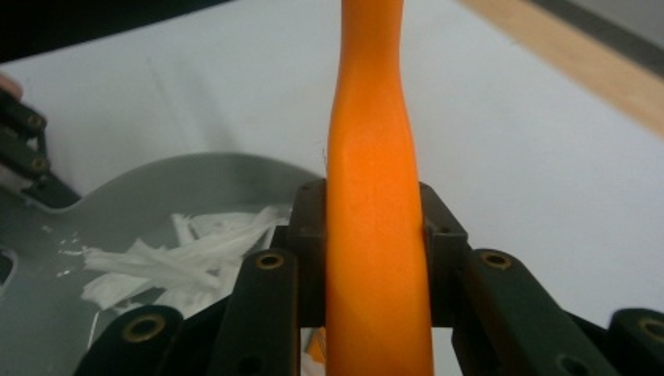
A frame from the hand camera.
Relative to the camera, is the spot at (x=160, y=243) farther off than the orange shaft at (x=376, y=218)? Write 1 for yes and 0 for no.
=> 1
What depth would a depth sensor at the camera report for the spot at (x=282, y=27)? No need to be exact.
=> 32 centimeters.
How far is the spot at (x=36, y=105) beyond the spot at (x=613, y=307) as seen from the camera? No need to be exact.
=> 8 centimeters.
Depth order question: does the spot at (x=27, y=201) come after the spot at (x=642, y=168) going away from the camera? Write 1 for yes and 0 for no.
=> 0
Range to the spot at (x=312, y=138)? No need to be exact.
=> 25 centimeters.
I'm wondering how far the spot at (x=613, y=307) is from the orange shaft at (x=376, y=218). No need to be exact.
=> 18 centimeters.
